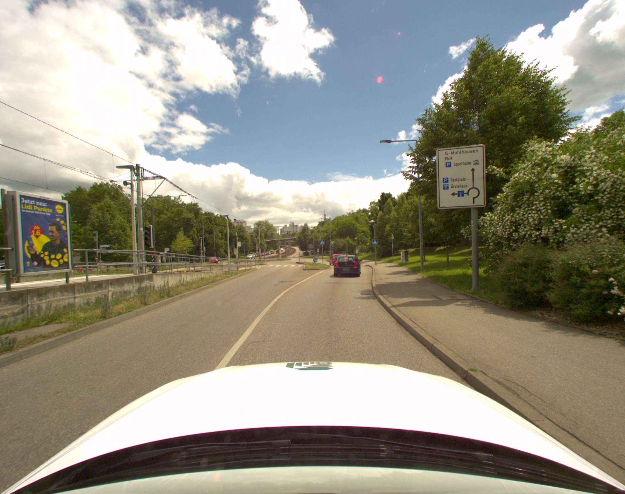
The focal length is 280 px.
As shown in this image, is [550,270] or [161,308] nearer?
[550,270]

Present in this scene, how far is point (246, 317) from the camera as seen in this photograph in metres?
6.90

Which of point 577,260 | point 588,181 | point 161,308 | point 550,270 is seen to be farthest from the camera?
point 161,308

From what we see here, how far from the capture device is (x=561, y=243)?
6.50m

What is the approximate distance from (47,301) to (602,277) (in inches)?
447

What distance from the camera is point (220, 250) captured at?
73487 mm

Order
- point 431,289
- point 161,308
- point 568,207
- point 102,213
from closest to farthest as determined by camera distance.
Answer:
point 568,207 → point 161,308 → point 431,289 → point 102,213

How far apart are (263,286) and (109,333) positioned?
8161mm

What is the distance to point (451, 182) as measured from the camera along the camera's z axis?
915 centimetres

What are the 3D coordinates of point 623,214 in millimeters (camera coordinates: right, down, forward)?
(6057, -619, 5686)

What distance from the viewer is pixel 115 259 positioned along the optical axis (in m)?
33.8

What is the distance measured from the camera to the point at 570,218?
6432mm

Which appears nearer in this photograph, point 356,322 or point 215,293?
point 356,322

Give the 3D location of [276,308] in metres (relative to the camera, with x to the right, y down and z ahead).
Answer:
(-1.05, 1.74, 7.90)

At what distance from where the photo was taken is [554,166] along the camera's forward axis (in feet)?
24.9

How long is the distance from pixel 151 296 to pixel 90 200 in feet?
259

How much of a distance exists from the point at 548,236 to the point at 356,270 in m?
11.4

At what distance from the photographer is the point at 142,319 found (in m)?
6.87

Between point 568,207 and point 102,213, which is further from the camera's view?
point 102,213

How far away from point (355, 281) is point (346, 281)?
491mm

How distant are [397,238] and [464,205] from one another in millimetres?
29178

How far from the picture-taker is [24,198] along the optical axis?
6217 millimetres

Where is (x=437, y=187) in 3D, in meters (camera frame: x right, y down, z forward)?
(4.01, -1.89, 9.26)
